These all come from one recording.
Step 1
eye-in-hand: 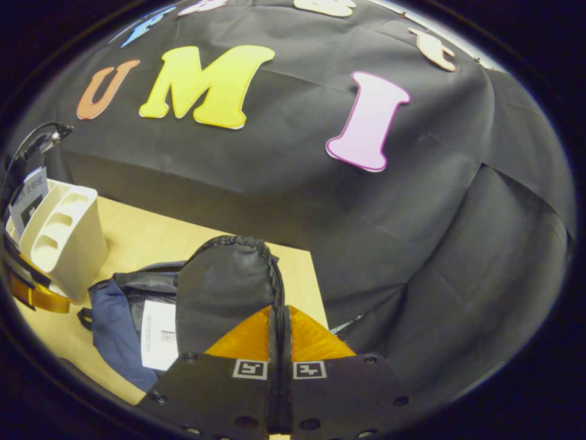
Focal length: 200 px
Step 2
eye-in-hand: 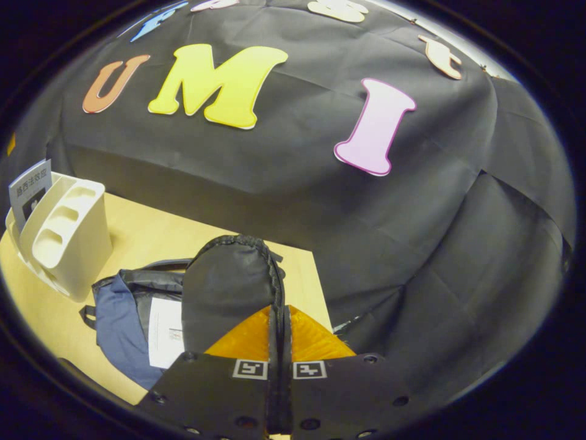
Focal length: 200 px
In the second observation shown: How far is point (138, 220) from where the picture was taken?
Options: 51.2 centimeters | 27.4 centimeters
51.2 centimeters
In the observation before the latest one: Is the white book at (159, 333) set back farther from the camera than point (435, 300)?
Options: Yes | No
No
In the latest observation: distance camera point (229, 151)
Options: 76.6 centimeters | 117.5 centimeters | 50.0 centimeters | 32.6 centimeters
50.0 centimeters
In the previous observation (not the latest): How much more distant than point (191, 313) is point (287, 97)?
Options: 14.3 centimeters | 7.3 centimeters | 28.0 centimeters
28.0 centimeters
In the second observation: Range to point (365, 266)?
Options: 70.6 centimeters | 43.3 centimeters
70.6 centimeters
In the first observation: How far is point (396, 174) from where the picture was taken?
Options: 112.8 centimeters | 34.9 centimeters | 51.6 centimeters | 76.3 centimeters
51.6 centimeters
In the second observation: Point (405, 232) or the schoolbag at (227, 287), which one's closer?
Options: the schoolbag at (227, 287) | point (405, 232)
the schoolbag at (227, 287)
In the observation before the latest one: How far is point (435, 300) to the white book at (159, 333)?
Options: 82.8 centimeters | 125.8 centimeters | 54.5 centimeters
82.8 centimeters
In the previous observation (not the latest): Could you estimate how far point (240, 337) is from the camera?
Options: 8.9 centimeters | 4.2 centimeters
8.9 centimeters
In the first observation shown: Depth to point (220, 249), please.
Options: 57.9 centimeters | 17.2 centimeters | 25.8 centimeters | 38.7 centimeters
17.2 centimeters
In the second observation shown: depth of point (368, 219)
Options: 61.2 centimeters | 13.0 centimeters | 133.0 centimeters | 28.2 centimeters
61.2 centimeters
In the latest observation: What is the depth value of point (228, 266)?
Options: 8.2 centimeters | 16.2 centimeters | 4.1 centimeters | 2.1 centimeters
16.2 centimeters
